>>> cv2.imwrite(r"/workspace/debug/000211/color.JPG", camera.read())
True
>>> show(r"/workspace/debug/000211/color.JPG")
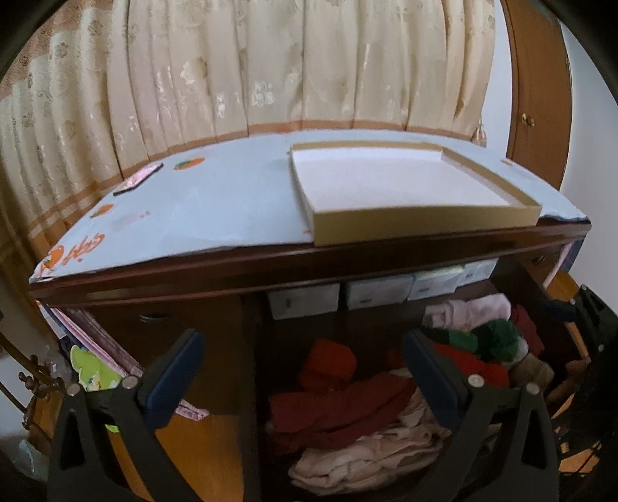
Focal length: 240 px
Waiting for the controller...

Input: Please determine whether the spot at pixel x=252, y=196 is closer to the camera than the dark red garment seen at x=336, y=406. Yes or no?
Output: no
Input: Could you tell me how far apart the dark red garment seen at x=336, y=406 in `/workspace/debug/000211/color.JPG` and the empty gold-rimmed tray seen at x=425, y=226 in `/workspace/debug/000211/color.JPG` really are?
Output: 6.6 inches
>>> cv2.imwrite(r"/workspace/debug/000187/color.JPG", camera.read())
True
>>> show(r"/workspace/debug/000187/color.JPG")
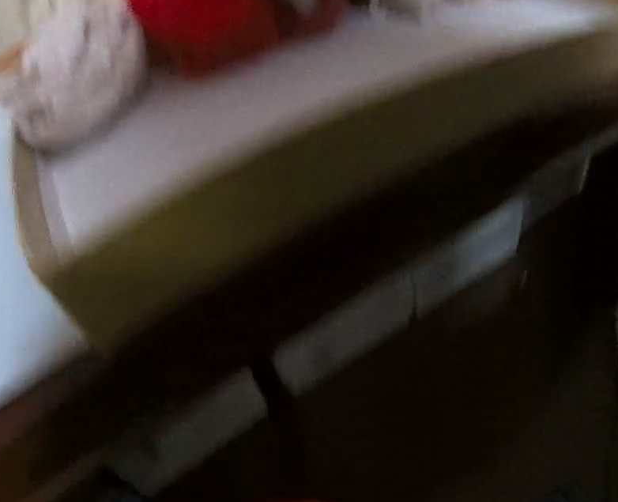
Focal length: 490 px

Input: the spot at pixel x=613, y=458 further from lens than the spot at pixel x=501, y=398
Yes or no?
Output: no
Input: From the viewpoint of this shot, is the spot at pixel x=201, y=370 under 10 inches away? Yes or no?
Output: yes
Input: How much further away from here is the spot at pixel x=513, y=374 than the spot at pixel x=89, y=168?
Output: 2.7 inches
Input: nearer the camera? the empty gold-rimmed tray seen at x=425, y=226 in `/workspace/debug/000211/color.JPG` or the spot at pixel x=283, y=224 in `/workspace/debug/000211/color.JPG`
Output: the empty gold-rimmed tray seen at x=425, y=226 in `/workspace/debug/000211/color.JPG`
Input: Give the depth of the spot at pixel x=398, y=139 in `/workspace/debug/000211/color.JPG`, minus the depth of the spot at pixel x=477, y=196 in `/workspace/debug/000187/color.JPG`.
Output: 15.4 inches
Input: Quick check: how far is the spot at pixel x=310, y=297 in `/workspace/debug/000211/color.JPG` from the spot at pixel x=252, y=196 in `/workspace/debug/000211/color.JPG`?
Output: 5.8 inches
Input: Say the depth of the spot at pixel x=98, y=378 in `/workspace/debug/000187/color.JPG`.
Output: 4.1 inches
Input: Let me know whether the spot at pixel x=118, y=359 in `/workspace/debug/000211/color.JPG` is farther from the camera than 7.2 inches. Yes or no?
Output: yes
